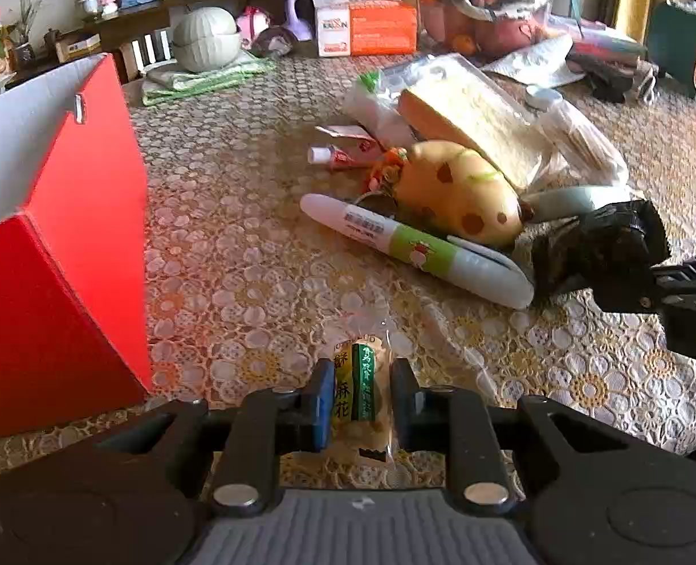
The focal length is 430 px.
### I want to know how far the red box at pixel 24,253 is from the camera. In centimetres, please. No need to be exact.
10 cm.

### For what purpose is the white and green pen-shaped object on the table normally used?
Writing or marking.

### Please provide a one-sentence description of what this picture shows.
A black gripper is positioned around a small wrapped item on a table with a patterned lace-like covering, with a red box to the left and assorted objects, including a white and green marker-like pen, lying beyond it.

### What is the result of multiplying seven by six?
Forty-two.

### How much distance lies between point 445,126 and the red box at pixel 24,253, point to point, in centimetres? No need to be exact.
24 cm.

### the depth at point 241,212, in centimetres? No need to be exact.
27 cm.

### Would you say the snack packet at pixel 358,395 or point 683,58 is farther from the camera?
Point 683,58.

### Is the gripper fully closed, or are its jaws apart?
Its jaws are apart, around a small packet.

